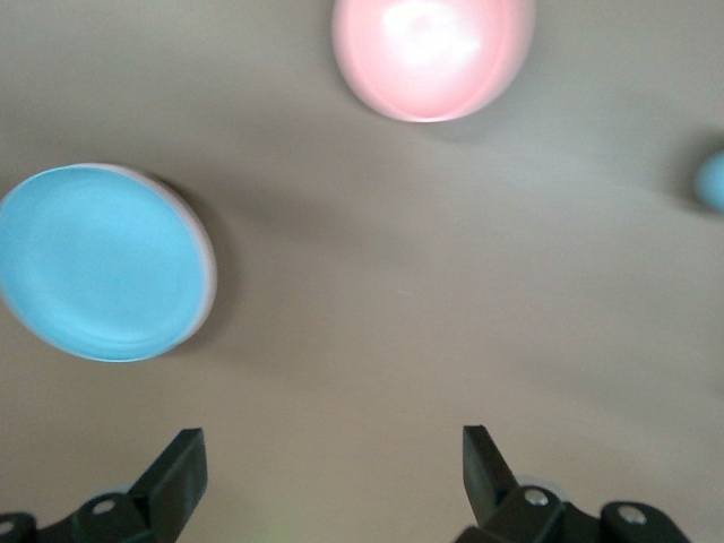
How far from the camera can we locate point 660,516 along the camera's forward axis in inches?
3.74

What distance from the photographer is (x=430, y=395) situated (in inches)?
19.42

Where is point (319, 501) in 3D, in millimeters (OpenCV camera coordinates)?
(-57, 290, 552)

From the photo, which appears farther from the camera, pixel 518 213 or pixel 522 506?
pixel 518 213

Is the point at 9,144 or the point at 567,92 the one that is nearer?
the point at 567,92

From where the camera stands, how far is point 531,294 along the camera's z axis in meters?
0.45

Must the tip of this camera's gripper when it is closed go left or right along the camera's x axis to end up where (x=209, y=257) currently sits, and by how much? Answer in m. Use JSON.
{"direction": "left", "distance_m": 0.144}

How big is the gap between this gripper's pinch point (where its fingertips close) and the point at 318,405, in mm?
359

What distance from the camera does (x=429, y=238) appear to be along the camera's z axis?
438 mm

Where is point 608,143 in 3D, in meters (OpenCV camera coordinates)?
(0.224, -0.120, 0.401)

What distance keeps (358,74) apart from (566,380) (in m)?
0.38

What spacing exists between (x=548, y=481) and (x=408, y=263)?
320 millimetres

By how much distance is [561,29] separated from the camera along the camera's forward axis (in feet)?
1.23

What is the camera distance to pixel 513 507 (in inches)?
4.01

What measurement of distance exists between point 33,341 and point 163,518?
51.5 cm

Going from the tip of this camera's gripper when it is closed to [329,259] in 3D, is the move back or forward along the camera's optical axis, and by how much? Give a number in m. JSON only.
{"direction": "forward", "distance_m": 0.289}

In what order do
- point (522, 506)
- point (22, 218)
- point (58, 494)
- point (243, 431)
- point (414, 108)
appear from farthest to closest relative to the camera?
point (58, 494) → point (243, 431) → point (22, 218) → point (414, 108) → point (522, 506)

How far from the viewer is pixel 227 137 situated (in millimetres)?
421

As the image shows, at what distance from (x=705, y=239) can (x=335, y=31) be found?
1.300ft

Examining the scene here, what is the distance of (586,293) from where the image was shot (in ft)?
1.46

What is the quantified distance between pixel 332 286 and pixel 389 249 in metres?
0.07

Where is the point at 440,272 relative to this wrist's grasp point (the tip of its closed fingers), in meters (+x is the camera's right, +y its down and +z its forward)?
(0.088, -0.061, 0.285)

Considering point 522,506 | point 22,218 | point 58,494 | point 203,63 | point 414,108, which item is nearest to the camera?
point 522,506

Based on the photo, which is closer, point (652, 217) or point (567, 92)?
point (567, 92)

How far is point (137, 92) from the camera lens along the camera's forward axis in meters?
0.41

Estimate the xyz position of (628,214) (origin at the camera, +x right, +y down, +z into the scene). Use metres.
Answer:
(0.254, -0.057, 0.419)

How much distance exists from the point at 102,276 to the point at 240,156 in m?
0.20
